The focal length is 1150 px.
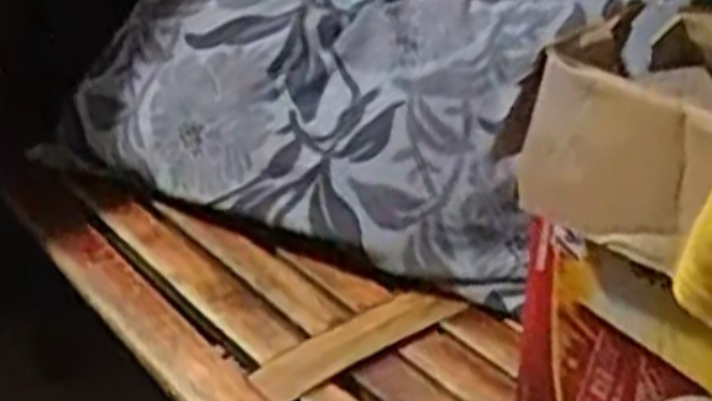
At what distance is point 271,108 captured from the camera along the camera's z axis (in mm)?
1027

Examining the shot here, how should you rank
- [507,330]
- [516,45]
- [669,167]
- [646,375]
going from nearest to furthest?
[669,167] < [646,375] < [507,330] < [516,45]

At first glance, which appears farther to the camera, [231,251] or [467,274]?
[231,251]

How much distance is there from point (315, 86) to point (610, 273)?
43.1 centimetres

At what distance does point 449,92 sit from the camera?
3.154 feet

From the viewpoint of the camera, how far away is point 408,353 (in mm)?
875

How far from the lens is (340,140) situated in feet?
3.206

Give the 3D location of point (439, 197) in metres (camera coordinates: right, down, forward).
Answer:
(0.066, -0.002, 0.917)

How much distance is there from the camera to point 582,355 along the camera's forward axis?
69.2 centimetres

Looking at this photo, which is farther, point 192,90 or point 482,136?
point 192,90

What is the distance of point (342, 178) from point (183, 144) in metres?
0.190

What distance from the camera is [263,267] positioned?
0.979 metres

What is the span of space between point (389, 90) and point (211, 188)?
0.589ft

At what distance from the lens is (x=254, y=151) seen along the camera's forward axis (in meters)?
1.001

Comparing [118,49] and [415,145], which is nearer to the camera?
[415,145]

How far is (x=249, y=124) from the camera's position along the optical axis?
1019mm

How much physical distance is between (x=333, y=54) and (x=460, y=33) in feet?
0.382

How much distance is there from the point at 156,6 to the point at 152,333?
0.364m

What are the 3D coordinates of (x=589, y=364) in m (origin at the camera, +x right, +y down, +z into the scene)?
(0.138, 0.097, 0.690)

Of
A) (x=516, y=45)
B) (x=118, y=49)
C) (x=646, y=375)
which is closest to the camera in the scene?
(x=646, y=375)

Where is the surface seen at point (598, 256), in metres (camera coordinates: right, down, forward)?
(0.139, 0.032, 0.663)

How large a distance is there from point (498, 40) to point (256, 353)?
1.136 feet

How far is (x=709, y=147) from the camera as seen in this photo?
582mm
